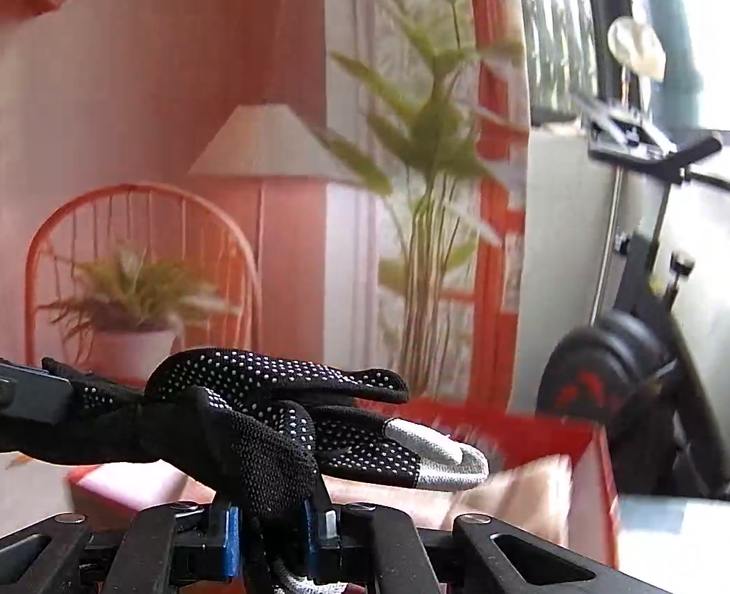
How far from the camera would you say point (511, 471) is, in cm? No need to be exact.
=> 39cm or so.
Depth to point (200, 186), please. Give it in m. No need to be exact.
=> The depth is 0.82m.
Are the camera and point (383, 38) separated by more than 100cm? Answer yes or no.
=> No
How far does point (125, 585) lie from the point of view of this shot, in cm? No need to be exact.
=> Maybe 6cm.
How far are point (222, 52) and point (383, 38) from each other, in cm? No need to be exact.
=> Around 28cm, point to point.
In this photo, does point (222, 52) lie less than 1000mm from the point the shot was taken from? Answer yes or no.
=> Yes
